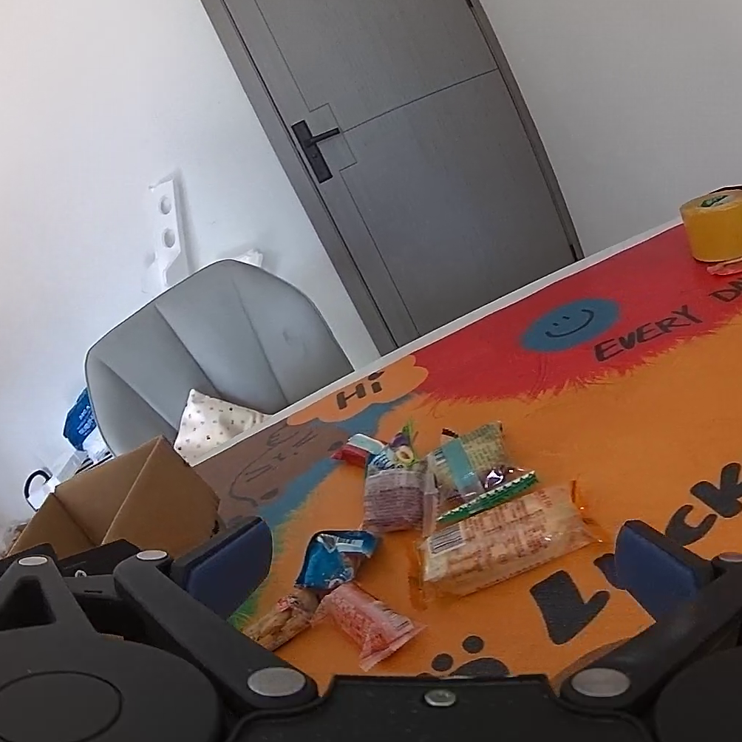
The direction the large cracker pack near (502, 538) must move sideways to be horizontally centred in the image is left.
Which way the large cracker pack near (502, 538) moves to reach the red-orange packet near (369, 620), left or right in the image: left.
Carrying the box near (129, 505) to the red-orange packet near (369, 620) means a horizontal move to the right in the frame.
For the blue wrapper near (335, 558) to get to the large cracker pack near (502, 538), it must be dragged across the image to the right.
To place the tape roll near (720, 225) at the red-orange packet near (369, 620), the robot would have to move it horizontally to the left in the image.
